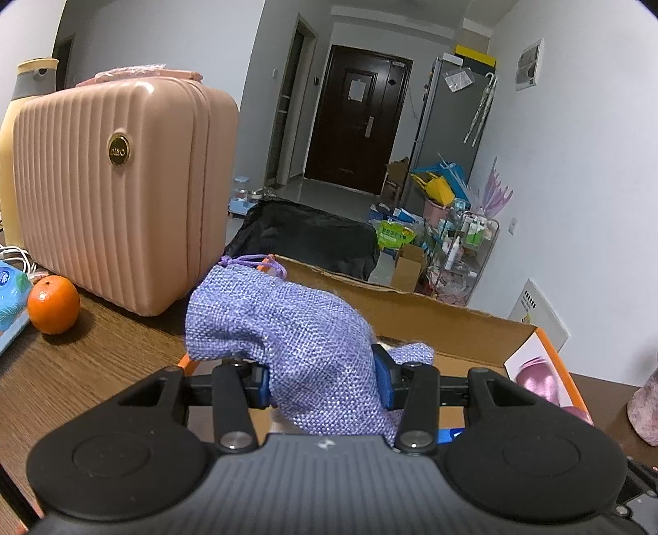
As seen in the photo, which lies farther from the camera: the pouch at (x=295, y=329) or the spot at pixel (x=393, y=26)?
spot at pixel (x=393, y=26)
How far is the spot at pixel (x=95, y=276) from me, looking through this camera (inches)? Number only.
10.1
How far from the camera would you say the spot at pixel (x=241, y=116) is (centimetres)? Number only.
223.6
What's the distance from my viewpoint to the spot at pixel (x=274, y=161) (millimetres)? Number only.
3478
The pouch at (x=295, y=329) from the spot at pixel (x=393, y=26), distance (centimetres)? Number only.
471.6
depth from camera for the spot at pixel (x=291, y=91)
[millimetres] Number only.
3236
